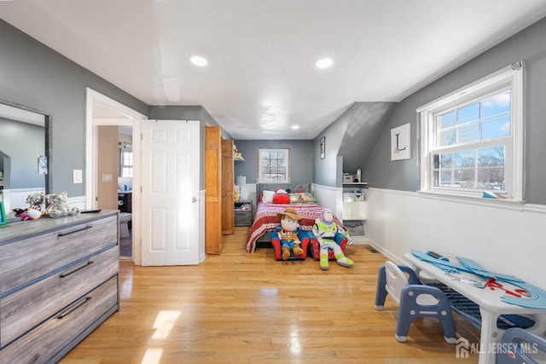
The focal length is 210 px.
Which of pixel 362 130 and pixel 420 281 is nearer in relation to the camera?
pixel 420 281

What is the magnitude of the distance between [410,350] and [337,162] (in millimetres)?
2919

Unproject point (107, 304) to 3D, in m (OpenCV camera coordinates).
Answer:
(-1.41, 1.05, 1.77)

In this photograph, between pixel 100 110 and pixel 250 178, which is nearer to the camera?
pixel 100 110

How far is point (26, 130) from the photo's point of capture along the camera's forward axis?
1.48 m

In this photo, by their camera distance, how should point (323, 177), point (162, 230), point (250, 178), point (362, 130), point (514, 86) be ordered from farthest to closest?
point (250, 178) > point (323, 177) > point (362, 130) > point (162, 230) > point (514, 86)

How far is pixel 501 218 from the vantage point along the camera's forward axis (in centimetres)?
162

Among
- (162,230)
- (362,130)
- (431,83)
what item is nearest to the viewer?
(431,83)

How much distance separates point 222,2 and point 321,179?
13.4ft

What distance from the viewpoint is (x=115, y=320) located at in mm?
1780

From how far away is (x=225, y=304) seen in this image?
6.57ft

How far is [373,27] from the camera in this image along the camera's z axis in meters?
1.44

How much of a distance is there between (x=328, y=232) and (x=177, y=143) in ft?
8.32

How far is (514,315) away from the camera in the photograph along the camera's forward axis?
1434mm

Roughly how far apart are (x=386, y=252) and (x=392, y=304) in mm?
1381

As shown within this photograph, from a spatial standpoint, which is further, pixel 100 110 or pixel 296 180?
pixel 296 180

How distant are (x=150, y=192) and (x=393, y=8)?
3112 mm

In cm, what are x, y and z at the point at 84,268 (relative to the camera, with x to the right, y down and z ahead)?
(-137, 63, 150)

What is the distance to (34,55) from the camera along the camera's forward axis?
4.99 ft

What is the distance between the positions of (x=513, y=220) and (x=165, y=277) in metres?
3.39

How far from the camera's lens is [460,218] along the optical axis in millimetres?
1984

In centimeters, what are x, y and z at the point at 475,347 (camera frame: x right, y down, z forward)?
(147, 120, 150)

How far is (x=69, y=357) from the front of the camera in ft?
4.64
